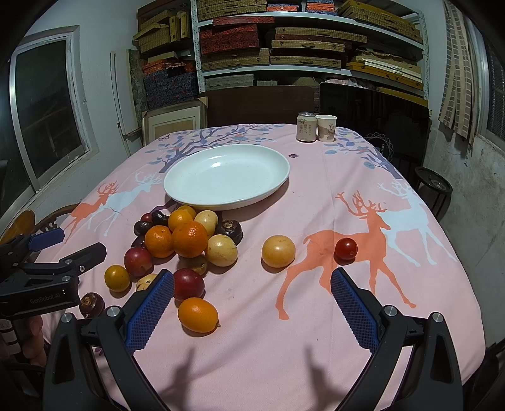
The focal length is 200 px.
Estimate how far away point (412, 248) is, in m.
0.221
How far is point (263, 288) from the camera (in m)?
0.210
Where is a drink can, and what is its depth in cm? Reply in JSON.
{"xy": [305, 127], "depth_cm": 54.6}
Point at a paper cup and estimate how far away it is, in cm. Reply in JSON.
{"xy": [326, 127], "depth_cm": 54.3}
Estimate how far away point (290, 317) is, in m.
0.180
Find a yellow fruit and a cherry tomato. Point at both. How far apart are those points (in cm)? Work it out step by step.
Yellow fruit: at (278, 251), depth ≈ 22.6 cm
Cherry tomato: at (346, 248), depth ≈ 22.2 cm
Offset across the image ≈ 8.6 cm
Depth offset = 22.6 - 22.2 = 0.4 cm
Total distance = √(offset across the image² + depth offset²) = √(8.6² + 0.4²) = 8.6 cm
